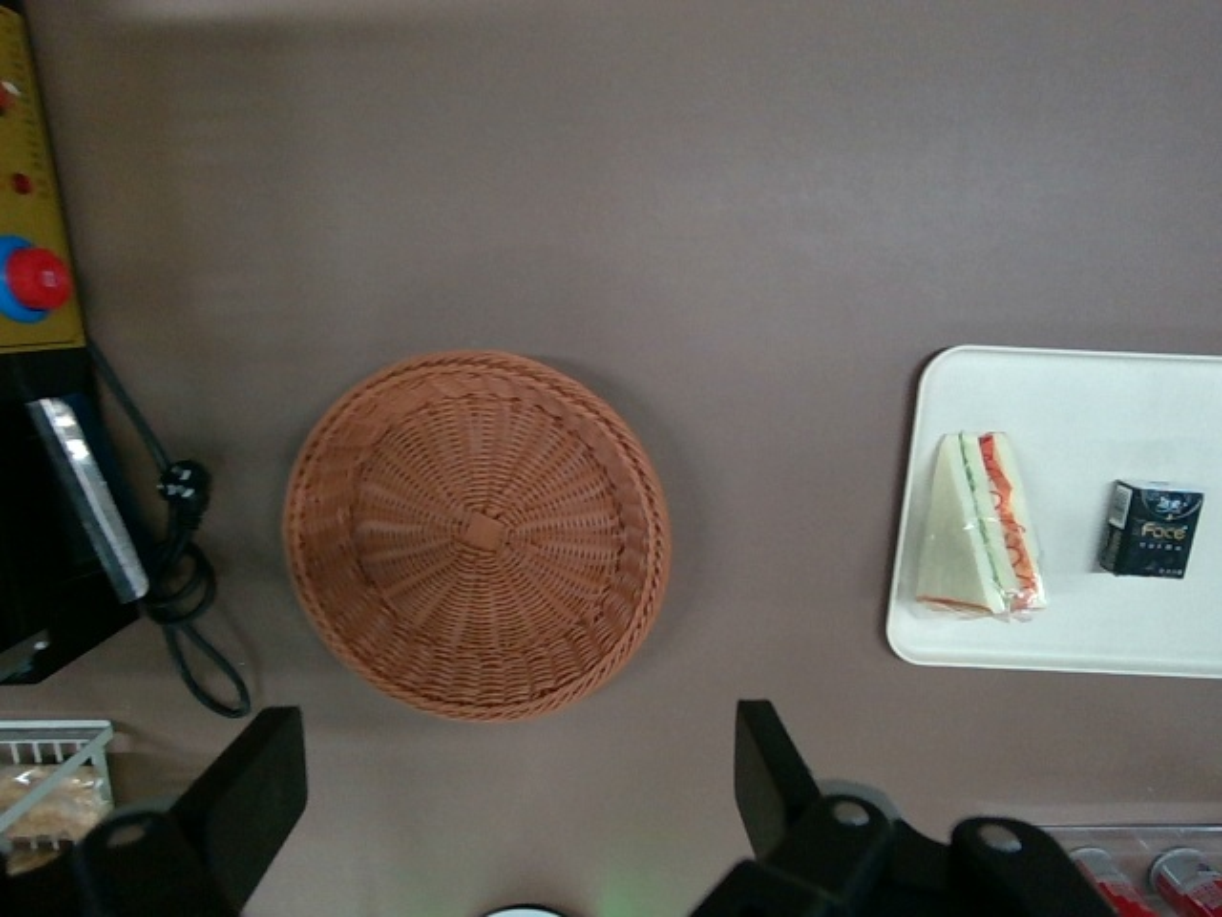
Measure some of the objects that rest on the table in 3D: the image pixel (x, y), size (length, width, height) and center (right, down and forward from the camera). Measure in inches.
- round wicker basket: [484, 535]; [11.1, 11.1, 2.3]; [-3.9, 2.4, 22.9] in

